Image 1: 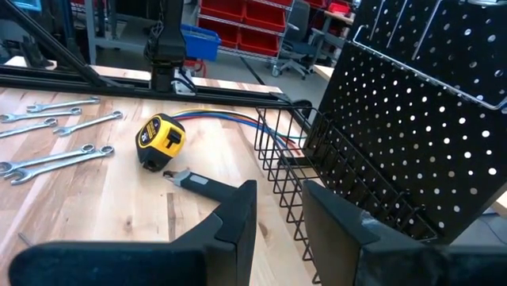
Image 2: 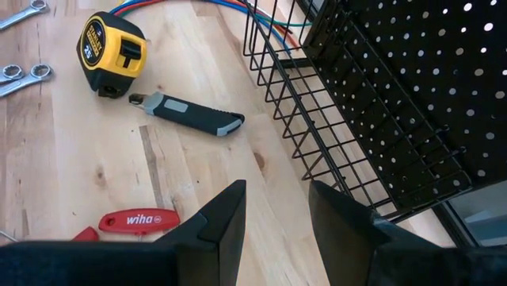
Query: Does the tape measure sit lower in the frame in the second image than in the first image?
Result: no
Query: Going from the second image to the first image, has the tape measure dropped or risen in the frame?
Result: dropped
